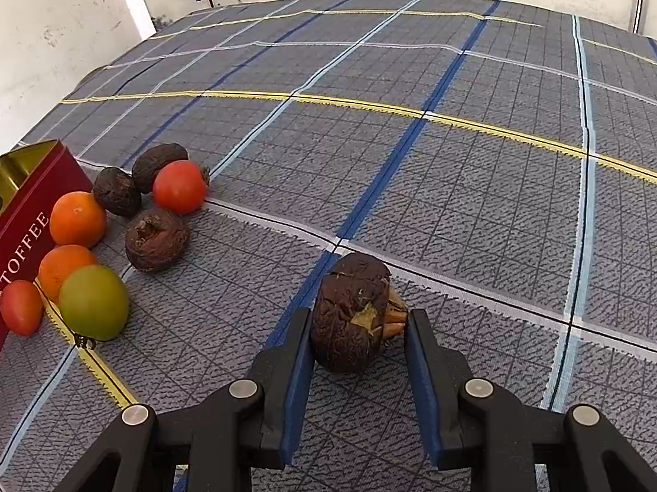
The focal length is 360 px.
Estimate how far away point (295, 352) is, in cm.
9.3
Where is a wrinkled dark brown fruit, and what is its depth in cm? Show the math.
Location: (357, 310)
Edges: (321, 281), (382, 345)
Apparent size = √((382 - 321)² + (345 - 281)²) = 88 px
Real size ≈ 2.7 cm
Distance from the camera = focal length × real size / apparent size = 360 × 2.7 / 88 = 11.0 cm
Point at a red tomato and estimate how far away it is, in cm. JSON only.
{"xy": [179, 190], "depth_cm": 17.4}
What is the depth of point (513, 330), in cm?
12.2
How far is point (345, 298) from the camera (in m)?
0.104
